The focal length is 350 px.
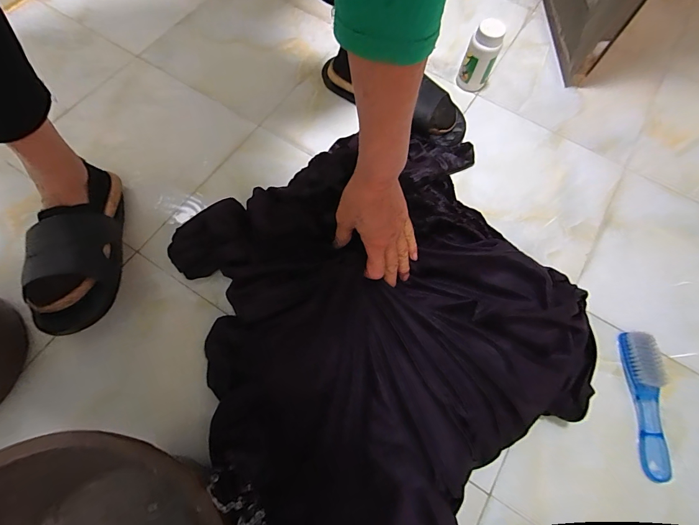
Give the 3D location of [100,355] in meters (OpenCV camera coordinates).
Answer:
(-0.337, 0.126, 0.479)

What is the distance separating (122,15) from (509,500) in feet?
3.531

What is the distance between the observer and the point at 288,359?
0.427 m

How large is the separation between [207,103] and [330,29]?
0.962ft

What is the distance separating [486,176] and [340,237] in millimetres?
334

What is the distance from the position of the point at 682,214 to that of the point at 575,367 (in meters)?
0.407

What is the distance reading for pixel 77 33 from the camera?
705 millimetres

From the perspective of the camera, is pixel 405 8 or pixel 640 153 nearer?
pixel 405 8

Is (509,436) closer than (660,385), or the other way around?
(509,436)

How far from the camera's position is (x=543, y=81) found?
709mm

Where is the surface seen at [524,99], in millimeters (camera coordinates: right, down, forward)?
(338, -314, 685)

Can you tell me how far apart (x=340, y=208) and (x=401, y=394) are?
0.734 feet

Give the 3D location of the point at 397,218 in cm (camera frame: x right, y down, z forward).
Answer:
(5.8, -5.3, 42.9)

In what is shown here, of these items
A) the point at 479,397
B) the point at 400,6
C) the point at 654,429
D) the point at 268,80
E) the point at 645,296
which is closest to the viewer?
the point at 400,6

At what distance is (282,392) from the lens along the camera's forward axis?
16.56 inches

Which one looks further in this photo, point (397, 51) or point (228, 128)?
point (228, 128)

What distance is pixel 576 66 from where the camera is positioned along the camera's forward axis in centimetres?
66.4

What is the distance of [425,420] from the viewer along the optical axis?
397 millimetres

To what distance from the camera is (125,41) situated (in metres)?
0.691

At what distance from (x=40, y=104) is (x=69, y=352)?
0.314 m

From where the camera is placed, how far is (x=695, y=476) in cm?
45.7

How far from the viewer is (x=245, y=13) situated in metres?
0.744

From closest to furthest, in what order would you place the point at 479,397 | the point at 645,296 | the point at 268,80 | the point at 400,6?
the point at 400,6 → the point at 479,397 → the point at 645,296 → the point at 268,80
